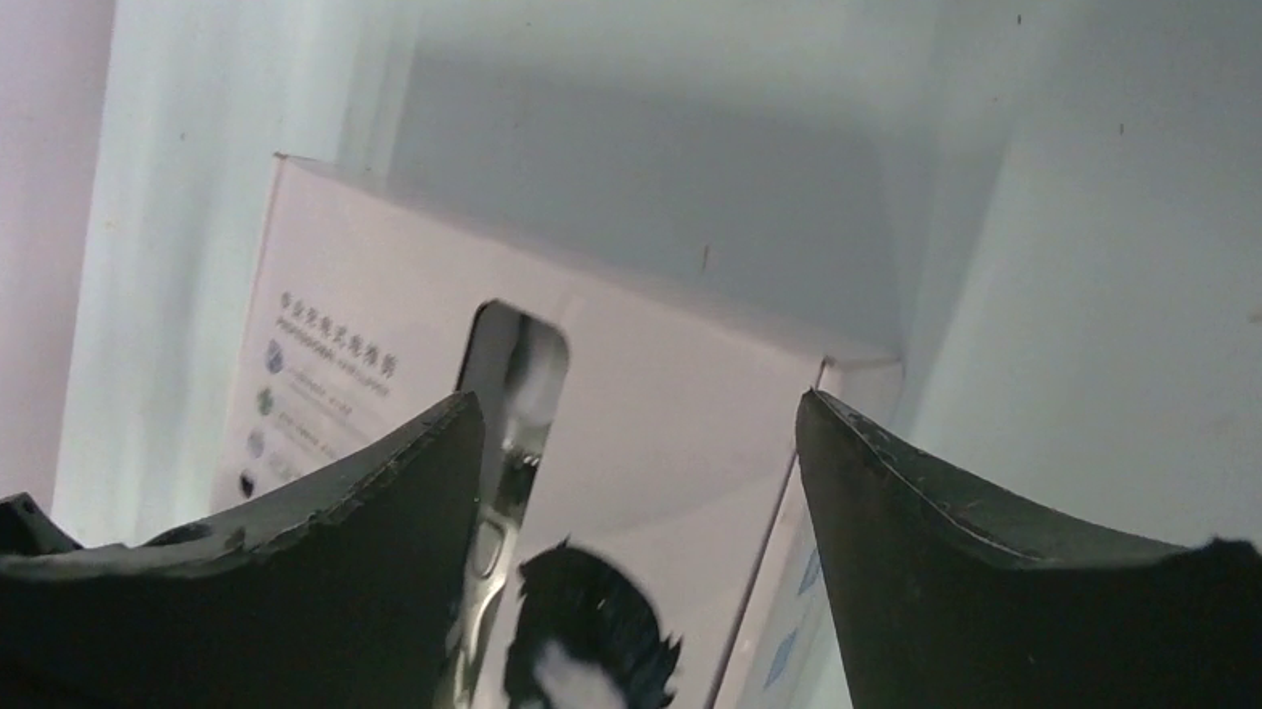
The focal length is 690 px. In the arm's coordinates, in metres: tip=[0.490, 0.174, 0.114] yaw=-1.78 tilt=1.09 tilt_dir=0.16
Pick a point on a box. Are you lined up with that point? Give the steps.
Box: at (661, 516)
Where the gripper would land if it went straight down: (714, 403)
Error right in the picture ~ -0.017 m
Error up in the picture ~ -0.030 m
Picture right, in the arm's axes = (cos(yaw), sin(yaw)) = (cos(-1.78), sin(-1.78)) = (-0.208, -0.978)
Picture up, in the arm's axes = (-sin(yaw), cos(yaw)) = (0.978, -0.208)
Move = error right * picture right + error up * picture up = -0.017 * (-0.208, -0.978) + (-0.030) * (0.978, -0.208) = (-0.026, 0.023) m
Target = tip + move = (0.490, 0.174) + (-0.026, 0.023) = (0.464, 0.197) m
Distance to move = sqrt((-0.026)**2 + 0.023**2) = 0.035 m
Lined up (within 0.02 m)? 0.035 >= 0.02, so no
